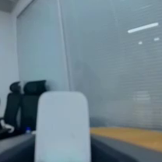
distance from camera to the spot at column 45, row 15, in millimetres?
The spot at column 45, row 15 sits about 1279 mm away.

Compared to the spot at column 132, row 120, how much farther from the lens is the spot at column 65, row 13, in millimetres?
About 280 mm further away.

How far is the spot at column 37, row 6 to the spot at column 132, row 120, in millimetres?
About 1697 mm.

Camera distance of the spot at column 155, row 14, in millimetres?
Depth: 660 mm.

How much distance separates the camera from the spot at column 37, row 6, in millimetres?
Roughly 1357 mm.

